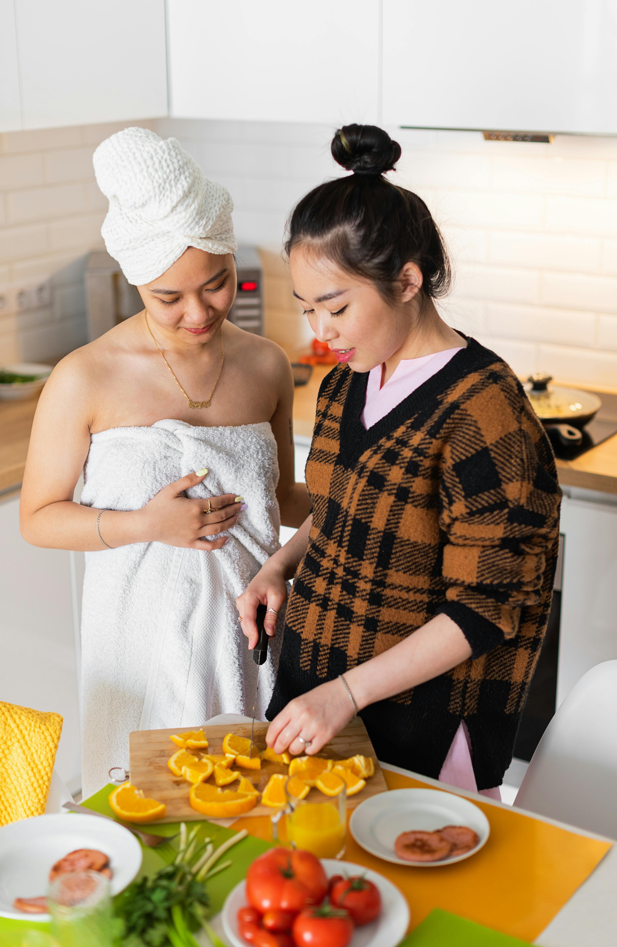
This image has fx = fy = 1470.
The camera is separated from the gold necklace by 2.40 meters.
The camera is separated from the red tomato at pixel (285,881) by 1.64 meters.
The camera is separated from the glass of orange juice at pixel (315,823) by 1.73 meters.
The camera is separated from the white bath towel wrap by 2.37 meters.
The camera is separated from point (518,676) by 2.04 meters.
